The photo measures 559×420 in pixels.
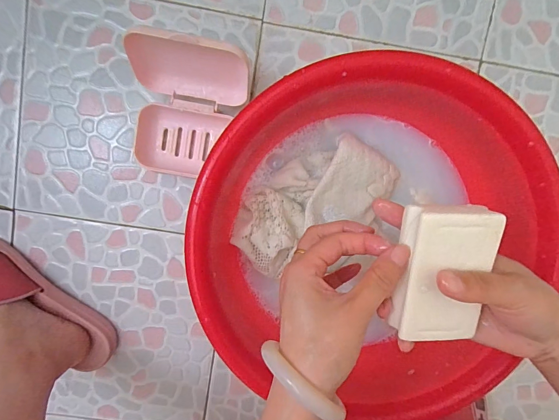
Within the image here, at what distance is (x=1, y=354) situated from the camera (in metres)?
0.335

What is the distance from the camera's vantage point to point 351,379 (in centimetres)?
37.6

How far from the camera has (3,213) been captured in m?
0.425

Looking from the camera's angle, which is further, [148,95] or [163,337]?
[163,337]

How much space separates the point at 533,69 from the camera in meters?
0.420

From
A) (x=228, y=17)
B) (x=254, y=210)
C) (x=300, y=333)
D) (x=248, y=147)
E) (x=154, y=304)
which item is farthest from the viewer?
(x=154, y=304)

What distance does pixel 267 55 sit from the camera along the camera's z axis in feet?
1.360

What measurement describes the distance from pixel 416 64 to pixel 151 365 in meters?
0.504

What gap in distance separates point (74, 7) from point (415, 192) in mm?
493

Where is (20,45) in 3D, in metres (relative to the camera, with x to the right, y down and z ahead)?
(-0.331, -0.210, 0.403)

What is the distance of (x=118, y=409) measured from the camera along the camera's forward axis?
0.459 m

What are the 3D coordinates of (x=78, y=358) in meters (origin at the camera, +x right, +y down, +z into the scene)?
(-0.258, 0.190, 0.403)

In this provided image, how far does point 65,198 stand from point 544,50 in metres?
0.668

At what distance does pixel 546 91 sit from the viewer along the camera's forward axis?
1.390 feet

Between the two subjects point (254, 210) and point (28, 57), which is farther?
point (28, 57)

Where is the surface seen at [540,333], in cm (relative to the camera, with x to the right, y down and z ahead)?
(18.2, 8.6, 22.0)

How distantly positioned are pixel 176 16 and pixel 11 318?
416 mm

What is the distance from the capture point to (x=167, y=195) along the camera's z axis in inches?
17.09

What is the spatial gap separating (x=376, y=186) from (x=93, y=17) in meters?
0.415

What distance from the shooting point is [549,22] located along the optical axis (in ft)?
1.347

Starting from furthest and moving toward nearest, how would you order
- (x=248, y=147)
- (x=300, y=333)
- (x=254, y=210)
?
(x=254, y=210) > (x=248, y=147) > (x=300, y=333)

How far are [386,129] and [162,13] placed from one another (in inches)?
12.48
